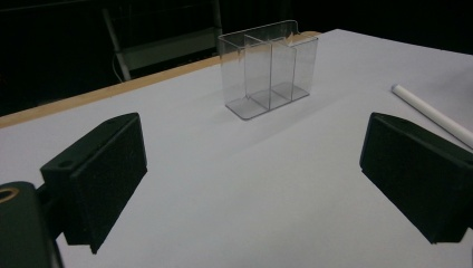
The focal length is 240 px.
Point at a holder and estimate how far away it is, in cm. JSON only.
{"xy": [267, 53], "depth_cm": 30.1}
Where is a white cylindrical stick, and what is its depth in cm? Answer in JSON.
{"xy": [451, 125], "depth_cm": 28.0}
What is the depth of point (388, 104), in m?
0.349
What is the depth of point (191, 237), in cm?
20.5
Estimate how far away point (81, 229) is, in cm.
6.4
